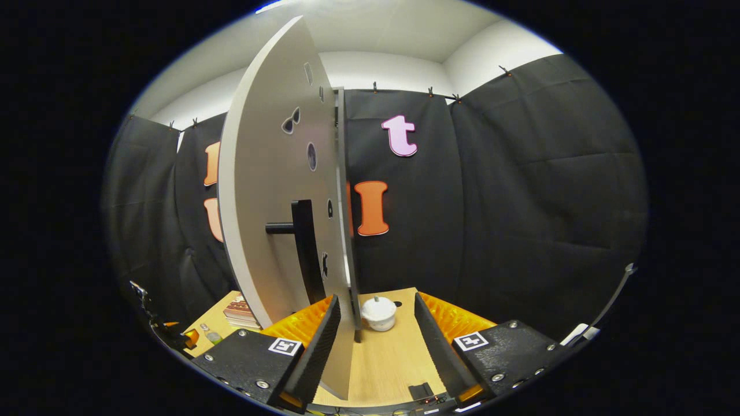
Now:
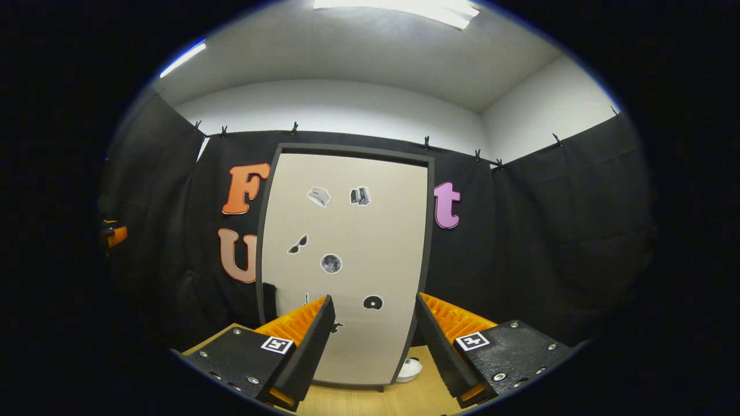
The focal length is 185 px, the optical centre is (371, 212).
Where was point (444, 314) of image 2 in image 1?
on the gripper
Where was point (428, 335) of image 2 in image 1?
on the gripper
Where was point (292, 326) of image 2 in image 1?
on the gripper
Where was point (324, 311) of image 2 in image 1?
on the gripper
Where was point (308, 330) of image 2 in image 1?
on the gripper
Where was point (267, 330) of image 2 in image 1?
on the gripper
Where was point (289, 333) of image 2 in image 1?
on the gripper
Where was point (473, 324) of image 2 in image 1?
on the gripper
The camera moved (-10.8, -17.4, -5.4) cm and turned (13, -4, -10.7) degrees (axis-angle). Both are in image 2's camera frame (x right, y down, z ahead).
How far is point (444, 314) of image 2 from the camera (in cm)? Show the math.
Same point in image 1: it moves with the camera, so can't triangulate
Estimated depth ≈ 10.3 cm
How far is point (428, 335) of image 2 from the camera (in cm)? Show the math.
Same point in image 1: it moves with the camera, so can't triangulate
Estimated depth ≈ 9.5 cm
